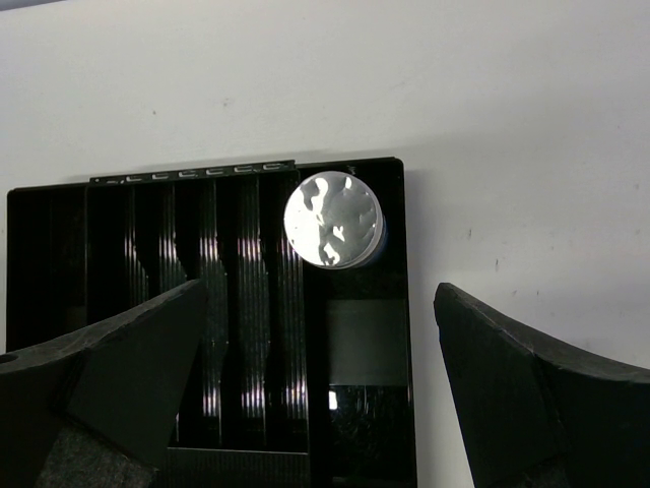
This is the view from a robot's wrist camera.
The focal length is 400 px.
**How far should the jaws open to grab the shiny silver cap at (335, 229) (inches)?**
2.3 inches.

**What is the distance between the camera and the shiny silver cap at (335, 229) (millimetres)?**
234 millimetres.

